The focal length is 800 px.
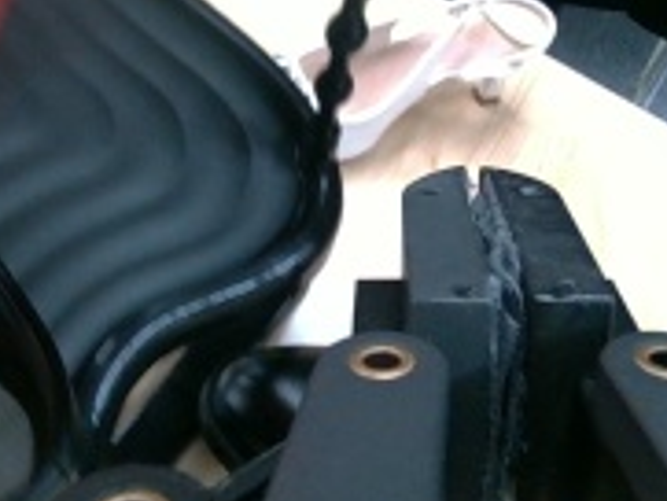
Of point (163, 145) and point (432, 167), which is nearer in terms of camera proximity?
point (163, 145)

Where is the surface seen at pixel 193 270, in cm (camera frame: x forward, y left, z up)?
(31.7, 5.4, -0.8)

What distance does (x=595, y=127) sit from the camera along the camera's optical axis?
21.81 inches

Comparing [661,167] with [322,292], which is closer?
[322,292]

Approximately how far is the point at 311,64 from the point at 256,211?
22.7cm

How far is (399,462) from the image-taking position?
62 millimetres

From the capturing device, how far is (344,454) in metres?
0.06

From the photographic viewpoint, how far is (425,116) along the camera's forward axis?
532 mm

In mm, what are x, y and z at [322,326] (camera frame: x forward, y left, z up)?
(430, 5, -40)

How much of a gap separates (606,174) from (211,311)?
0.33 meters

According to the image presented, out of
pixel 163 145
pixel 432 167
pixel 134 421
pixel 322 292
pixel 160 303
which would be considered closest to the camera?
pixel 160 303

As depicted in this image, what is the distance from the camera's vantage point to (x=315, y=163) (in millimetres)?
347

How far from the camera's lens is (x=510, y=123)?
1.779 feet

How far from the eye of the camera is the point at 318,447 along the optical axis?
6.4cm

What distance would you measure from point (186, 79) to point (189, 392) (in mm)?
147

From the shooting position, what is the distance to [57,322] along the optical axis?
0.951ft

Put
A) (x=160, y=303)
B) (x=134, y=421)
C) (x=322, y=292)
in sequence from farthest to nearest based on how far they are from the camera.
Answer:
1. (x=322, y=292)
2. (x=134, y=421)
3. (x=160, y=303)

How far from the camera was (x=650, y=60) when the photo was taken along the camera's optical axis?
164.9cm

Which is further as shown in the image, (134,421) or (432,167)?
(432,167)

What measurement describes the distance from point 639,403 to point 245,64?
0.31m

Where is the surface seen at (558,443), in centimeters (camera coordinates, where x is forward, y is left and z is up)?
(8.4, -2.4, -2.0)

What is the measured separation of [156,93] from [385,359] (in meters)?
0.29

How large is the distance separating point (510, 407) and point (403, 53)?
0.42 metres
